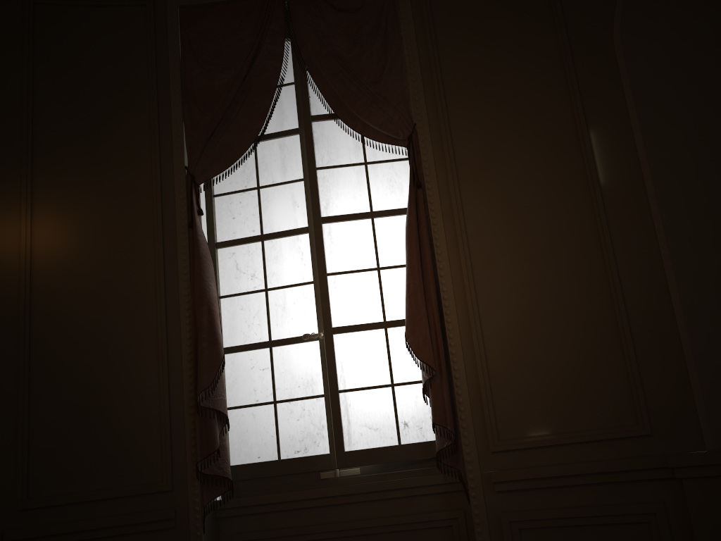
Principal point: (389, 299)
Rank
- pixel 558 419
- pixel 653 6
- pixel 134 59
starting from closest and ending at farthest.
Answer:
pixel 558 419
pixel 653 6
pixel 134 59

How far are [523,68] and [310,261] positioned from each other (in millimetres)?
1506

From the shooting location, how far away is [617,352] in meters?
2.66

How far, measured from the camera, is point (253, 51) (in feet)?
11.7

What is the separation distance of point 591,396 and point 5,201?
3.08m

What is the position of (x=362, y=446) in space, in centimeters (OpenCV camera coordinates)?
(-14, 75, 316)

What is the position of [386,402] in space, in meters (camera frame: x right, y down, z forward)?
(-0.02, 0.53, 3.21)

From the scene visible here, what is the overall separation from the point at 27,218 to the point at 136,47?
1.18 m

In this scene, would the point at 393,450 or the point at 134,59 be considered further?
the point at 134,59

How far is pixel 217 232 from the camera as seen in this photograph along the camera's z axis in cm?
365

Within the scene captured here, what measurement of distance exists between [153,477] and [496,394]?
172 cm

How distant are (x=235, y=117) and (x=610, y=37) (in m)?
1.98

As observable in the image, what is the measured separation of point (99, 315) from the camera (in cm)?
323

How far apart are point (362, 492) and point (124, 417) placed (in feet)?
4.12

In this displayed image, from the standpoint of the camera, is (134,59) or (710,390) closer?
(710,390)

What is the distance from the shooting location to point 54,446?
119 inches

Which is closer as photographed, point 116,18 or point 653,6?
point 653,6

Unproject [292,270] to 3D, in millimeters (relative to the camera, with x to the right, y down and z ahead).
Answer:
(-545, -161, 3518)

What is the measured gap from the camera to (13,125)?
11.1 ft

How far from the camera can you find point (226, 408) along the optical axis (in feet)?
10.4

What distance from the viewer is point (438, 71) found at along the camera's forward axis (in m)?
3.28

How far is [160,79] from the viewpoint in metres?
3.59

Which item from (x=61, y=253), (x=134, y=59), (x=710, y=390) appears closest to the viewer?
(x=710, y=390)
